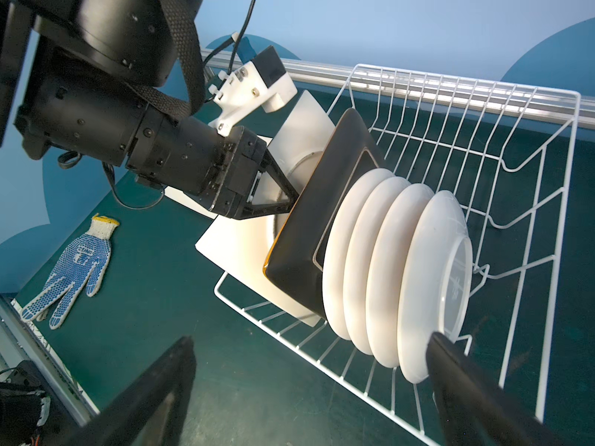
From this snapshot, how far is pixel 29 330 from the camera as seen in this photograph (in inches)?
20.15

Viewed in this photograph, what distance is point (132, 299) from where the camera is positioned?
48.8cm

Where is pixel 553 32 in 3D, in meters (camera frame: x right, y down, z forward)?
(0.375, -0.261, 0.332)

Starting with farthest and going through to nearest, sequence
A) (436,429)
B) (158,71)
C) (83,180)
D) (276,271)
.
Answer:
(83,180)
(436,429)
(276,271)
(158,71)

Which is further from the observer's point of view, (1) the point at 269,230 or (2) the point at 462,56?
(2) the point at 462,56

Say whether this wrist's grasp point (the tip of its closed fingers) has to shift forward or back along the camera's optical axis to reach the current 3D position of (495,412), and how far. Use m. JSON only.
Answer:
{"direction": "back", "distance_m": 0.035}

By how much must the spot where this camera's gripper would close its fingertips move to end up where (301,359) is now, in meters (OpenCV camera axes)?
(0.005, 0.140, 0.277)

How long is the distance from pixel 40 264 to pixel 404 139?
88.7 cm

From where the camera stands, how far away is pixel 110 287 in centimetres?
51.2

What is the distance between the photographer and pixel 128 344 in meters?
0.452

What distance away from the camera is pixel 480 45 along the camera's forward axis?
1.274 feet

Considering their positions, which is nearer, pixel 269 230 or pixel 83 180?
pixel 269 230

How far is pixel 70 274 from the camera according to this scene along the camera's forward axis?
54.2cm

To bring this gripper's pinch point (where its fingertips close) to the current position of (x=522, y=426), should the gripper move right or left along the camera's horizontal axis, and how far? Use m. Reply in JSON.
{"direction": "right", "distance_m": 0.048}

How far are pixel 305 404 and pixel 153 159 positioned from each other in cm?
34.1

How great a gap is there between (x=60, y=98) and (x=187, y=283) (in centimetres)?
37.8

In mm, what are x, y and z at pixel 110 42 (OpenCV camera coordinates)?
(-101, -92, 131)

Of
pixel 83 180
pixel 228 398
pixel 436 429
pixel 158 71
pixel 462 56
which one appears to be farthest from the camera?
pixel 83 180

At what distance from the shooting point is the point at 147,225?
558 mm

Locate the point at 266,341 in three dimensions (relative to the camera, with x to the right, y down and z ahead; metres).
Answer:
(-0.047, 0.168, 0.398)

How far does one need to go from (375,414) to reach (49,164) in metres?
0.786

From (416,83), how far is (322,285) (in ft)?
1.297

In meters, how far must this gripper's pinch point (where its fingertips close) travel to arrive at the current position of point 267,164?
0.153

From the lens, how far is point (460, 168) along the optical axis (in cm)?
42.4

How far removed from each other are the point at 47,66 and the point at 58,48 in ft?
0.036

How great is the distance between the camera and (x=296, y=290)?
245 mm

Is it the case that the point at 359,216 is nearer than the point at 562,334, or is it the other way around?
the point at 359,216
